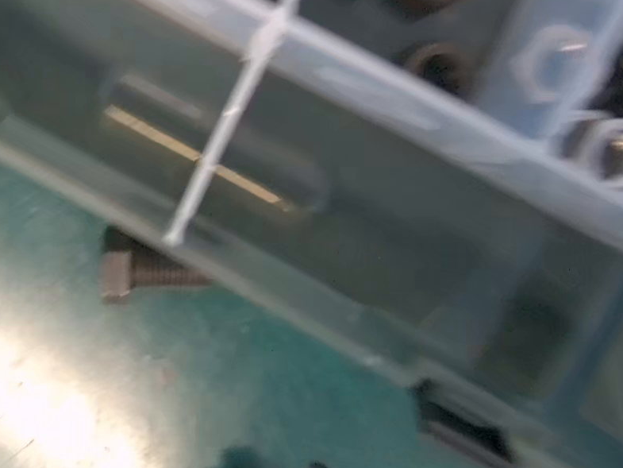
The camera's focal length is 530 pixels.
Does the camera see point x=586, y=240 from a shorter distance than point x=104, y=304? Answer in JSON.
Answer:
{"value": false}
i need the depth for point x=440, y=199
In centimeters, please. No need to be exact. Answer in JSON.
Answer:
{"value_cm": 21}
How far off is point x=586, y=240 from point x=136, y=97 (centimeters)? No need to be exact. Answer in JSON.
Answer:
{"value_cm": 16}
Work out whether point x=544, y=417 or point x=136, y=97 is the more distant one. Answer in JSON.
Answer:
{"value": "point x=544, y=417"}
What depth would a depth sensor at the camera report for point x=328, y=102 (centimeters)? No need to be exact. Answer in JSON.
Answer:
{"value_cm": 20}
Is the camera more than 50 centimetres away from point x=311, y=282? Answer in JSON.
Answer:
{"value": false}
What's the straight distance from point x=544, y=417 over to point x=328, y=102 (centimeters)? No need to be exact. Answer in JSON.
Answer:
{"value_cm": 13}
